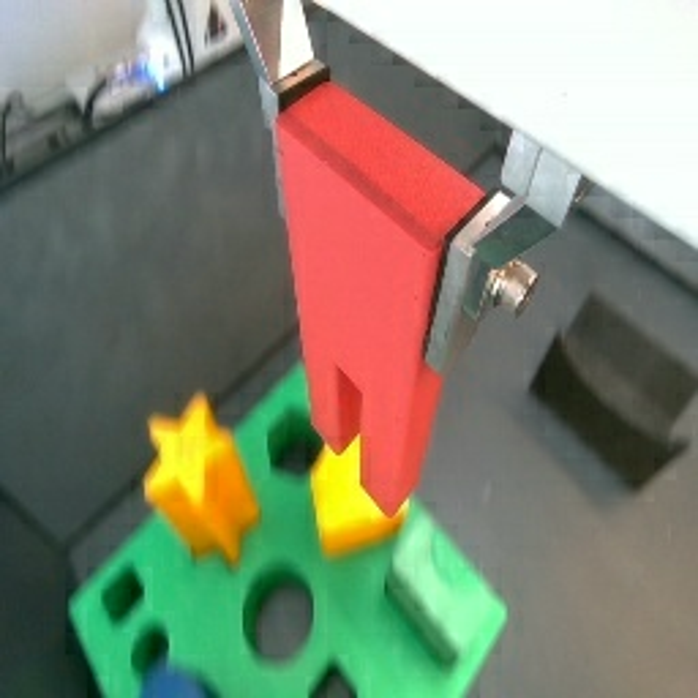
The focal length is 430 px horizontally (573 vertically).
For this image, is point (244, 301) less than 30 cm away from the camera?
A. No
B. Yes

A

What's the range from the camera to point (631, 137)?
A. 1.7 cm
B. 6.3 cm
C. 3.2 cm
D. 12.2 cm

B

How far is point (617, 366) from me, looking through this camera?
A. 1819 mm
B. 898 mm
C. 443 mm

C

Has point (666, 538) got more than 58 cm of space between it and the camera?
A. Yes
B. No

B

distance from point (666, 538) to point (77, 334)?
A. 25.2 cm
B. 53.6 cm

B

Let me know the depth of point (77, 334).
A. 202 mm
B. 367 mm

B

